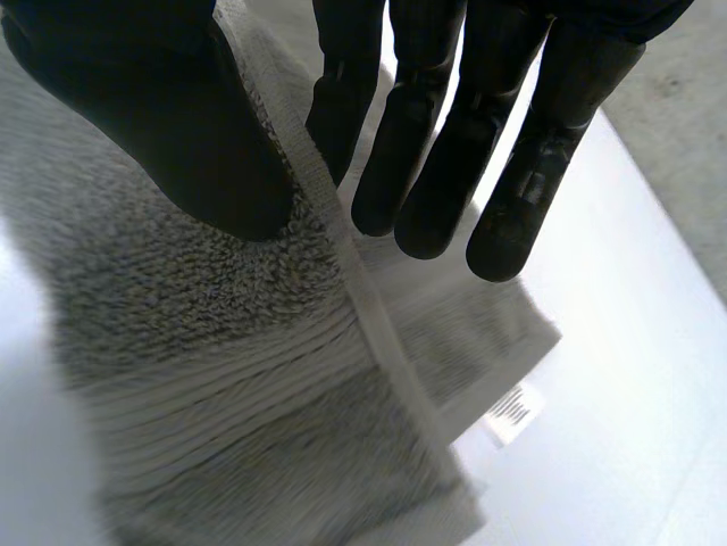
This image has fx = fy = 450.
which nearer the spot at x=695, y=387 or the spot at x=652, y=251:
the spot at x=695, y=387
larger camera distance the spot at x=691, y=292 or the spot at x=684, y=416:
the spot at x=691, y=292
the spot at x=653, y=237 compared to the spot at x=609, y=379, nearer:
the spot at x=609, y=379
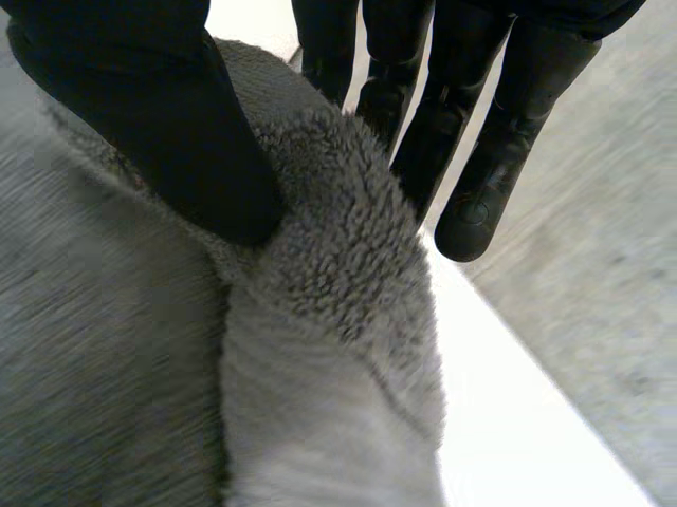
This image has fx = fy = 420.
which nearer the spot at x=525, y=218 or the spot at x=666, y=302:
the spot at x=666, y=302
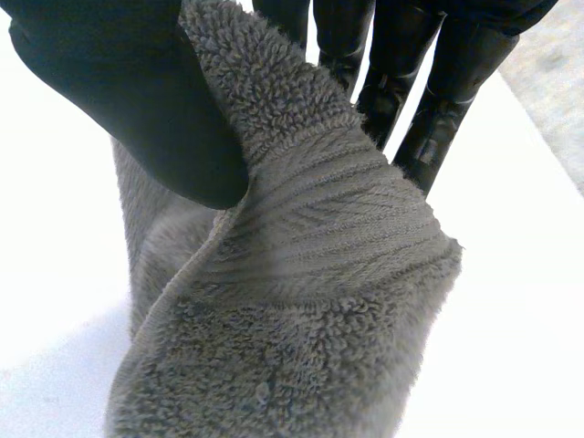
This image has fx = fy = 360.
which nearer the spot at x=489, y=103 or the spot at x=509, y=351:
the spot at x=509, y=351
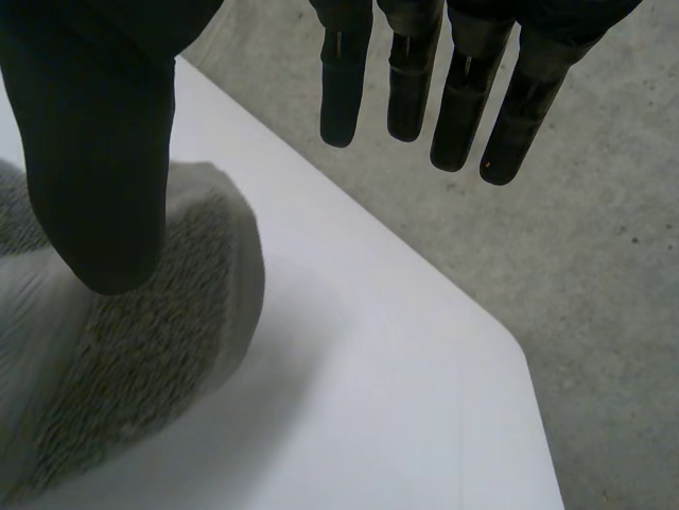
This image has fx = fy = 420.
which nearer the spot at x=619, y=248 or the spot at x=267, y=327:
the spot at x=267, y=327
